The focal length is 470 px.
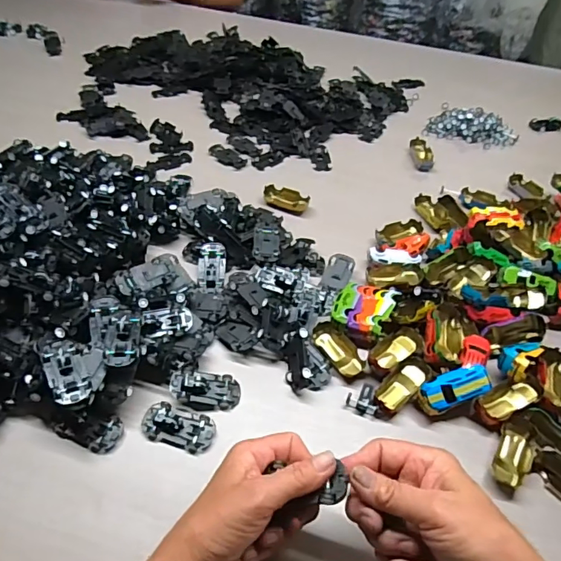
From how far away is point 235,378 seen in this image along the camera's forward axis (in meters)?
0.465

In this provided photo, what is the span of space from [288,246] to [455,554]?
37.0 cm

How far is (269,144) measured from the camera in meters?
0.740

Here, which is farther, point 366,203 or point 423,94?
point 423,94

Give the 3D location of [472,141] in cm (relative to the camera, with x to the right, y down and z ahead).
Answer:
(32.0, -23.1, 78.7)

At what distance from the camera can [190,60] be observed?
88.8 centimetres

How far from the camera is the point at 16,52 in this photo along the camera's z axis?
91.4cm

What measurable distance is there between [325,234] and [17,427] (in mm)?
397

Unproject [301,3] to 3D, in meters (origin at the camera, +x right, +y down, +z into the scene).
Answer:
(0.096, -1.271, 2.165)

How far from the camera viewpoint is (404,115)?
0.837m

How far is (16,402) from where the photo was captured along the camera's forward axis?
16.65 inches

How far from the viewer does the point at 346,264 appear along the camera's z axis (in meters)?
0.560

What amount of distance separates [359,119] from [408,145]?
0.333 feet

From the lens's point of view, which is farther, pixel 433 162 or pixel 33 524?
pixel 433 162

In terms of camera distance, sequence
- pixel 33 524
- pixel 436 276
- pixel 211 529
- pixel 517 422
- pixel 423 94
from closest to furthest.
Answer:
pixel 211 529, pixel 33 524, pixel 517 422, pixel 436 276, pixel 423 94

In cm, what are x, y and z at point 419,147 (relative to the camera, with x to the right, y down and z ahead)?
(21.9, -20.9, 74.3)

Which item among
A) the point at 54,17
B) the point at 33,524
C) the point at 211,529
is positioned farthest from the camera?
the point at 54,17

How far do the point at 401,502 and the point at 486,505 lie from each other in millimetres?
51

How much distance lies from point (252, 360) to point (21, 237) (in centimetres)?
27.0

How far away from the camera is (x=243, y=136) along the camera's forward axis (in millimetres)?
749

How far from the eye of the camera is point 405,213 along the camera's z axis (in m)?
0.643

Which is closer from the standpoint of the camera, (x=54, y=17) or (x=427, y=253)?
(x=427, y=253)

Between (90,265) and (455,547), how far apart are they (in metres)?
0.408
